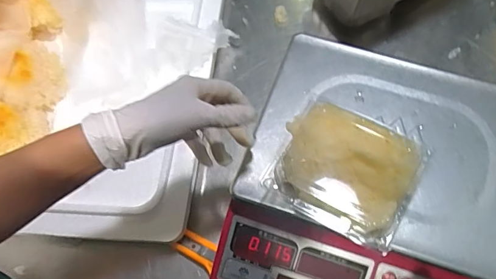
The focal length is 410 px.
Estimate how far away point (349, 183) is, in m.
0.367
